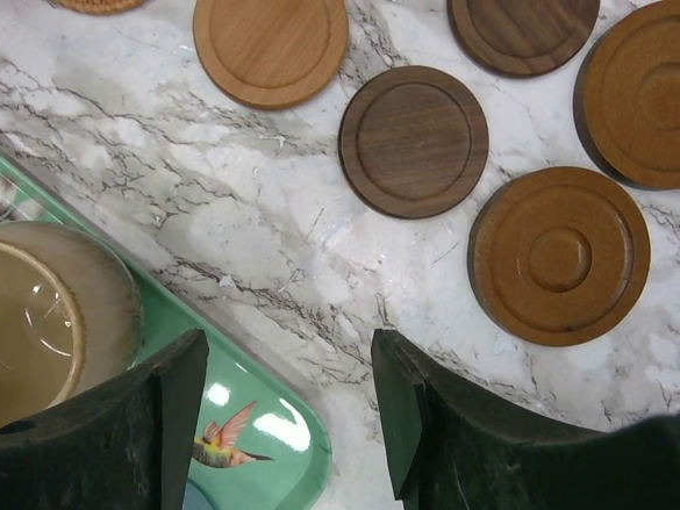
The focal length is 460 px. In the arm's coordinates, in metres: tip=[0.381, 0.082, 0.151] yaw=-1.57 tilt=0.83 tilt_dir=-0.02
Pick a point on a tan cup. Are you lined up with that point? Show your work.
Tan cup: pixel (41, 310)
Going straight down, the gripper lands at: (290, 299)
Gap right in the image ≈ -0.143 m
Gap up in the image ≈ -0.003 m
Image right, in the arm's axes = (cos(yaw), sin(yaw)) = (cos(-1.57), sin(-1.57)) = (0.001, -1.000)
Image up, in the arm's axes = (-sin(yaw), cos(yaw)) = (1.000, 0.001)
Move = gap right · image right + gap up · image up = -0.143 · (0.001, -1.000) + (-0.003) · (1.000, 0.001) = (-0.003, 0.143) m
Goal = tip + move = (0.381, 0.082) + (-0.003, 0.143) = (0.378, 0.225) m
Distance to move = √((-0.003)² + 0.143²) = 0.143 m
Lined up (within 0.02 m)? 0.143 ≥ 0.02, so no
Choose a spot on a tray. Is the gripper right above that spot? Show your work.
Tray: pixel (259, 496)
Going straight down, the gripper lands at: (290, 299)
Gap right in the image ≈ -0.021 m
Gap up in the image ≈ -0.125 m
Image right, in the arm's axes = (cos(yaw), sin(yaw)) = (cos(-1.57), sin(-1.57)) = (0.001, -1.000)
Image up, in the arm's axes = (-sin(yaw), cos(yaw)) = (1.000, 0.001)
Move = gap right · image right + gap up · image up = -0.021 · (0.001, -1.000) + (-0.125) · (1.000, 0.001) = (-0.125, 0.021) m
Goal = tip + move = (0.381, 0.082) + (-0.125, 0.021) = (0.256, 0.103) m
Distance to move = √((-0.125)² + 0.021²) = 0.127 m
Lined up (within 0.02 m)? 0.127 ≥ 0.02, so no
